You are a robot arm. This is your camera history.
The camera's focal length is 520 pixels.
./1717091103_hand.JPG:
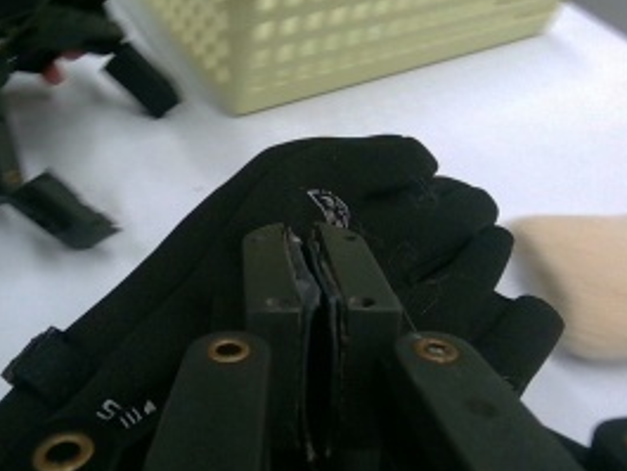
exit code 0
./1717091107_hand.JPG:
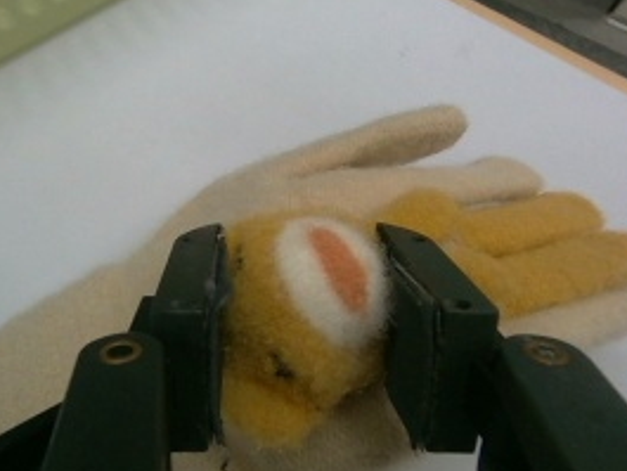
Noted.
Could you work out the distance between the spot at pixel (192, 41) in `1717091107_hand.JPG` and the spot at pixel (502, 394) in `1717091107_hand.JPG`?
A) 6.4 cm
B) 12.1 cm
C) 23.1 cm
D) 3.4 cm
C
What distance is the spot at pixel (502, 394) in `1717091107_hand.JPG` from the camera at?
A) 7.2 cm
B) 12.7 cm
A
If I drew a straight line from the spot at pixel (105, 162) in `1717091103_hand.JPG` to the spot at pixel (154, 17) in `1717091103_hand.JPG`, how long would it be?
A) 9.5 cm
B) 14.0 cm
B
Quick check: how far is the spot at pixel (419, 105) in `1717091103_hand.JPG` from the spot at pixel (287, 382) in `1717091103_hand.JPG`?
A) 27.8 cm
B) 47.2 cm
A
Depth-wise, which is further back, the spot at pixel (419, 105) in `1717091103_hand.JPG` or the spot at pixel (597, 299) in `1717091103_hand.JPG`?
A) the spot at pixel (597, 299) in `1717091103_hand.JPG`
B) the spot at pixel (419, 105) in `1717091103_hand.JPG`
B
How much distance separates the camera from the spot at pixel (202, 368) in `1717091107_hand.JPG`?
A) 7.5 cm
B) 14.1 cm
A
